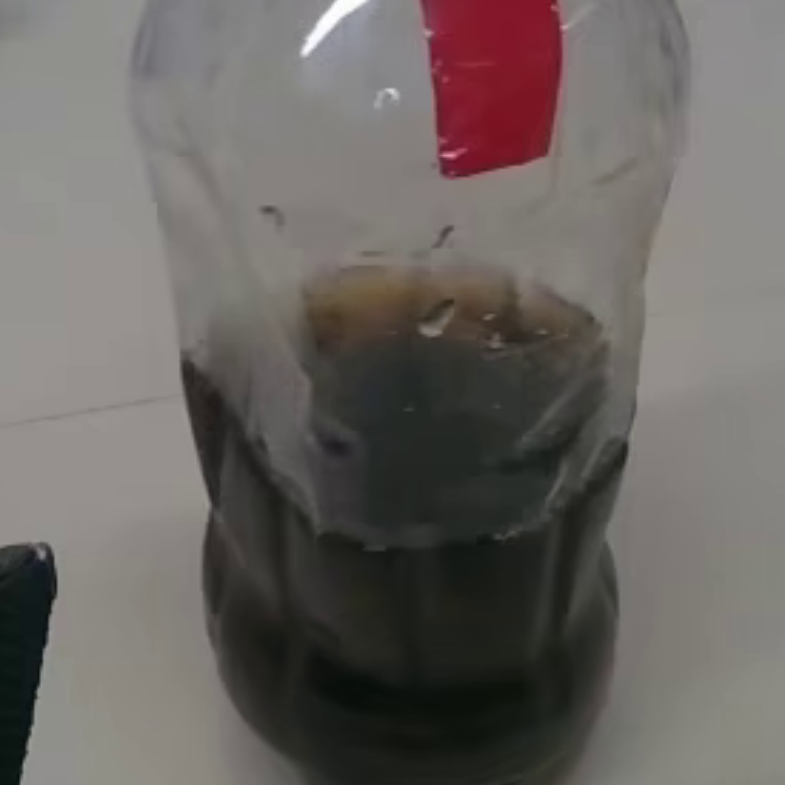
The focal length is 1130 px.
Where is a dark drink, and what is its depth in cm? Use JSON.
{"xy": [412, 592], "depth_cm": 13.5}
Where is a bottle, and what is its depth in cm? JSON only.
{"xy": [500, 69], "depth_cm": 9.8}
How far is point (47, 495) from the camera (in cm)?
23.3
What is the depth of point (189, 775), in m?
0.177
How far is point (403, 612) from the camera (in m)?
0.137
